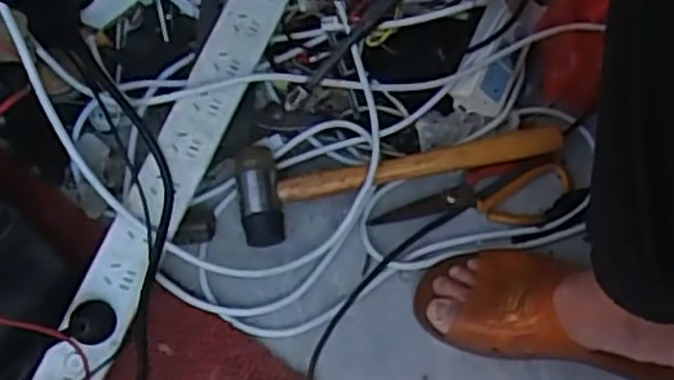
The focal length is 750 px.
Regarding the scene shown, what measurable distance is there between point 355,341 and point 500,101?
0.914 feet

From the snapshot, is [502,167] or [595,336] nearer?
[595,336]

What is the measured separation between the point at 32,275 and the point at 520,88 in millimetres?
489

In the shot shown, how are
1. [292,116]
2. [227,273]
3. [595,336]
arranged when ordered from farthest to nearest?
1. [292,116]
2. [227,273]
3. [595,336]

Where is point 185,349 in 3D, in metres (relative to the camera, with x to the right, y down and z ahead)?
(-0.131, 0.139, 0.672)

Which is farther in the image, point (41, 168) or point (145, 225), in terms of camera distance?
point (41, 168)

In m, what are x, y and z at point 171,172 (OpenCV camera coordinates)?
(-0.147, -0.016, 0.681)

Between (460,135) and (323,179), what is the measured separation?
0.497 ft

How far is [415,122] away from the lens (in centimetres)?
74.6

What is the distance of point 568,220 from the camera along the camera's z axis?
72.4 centimetres

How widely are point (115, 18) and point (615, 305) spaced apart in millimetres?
533

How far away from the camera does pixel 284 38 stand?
774 millimetres

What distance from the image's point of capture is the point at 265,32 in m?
0.72

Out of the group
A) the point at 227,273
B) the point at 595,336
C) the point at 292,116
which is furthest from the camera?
the point at 292,116

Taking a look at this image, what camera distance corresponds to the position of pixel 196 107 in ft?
2.25

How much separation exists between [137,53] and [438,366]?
0.43 meters

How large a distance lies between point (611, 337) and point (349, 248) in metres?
0.25

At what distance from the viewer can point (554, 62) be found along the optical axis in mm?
743

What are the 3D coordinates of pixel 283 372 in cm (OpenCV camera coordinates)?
(-4.6, 15.9, 66.6)

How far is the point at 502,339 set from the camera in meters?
0.64

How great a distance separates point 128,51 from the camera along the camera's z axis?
780 millimetres

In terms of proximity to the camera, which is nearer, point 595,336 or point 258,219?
point 595,336

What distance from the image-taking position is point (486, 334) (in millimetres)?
644
